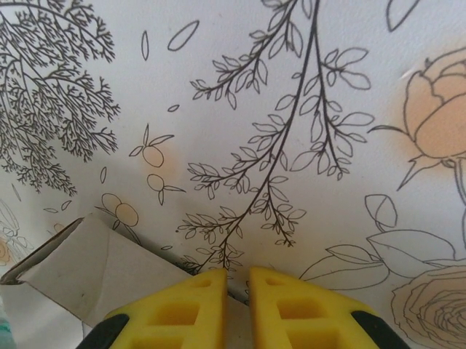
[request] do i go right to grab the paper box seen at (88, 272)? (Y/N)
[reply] N.
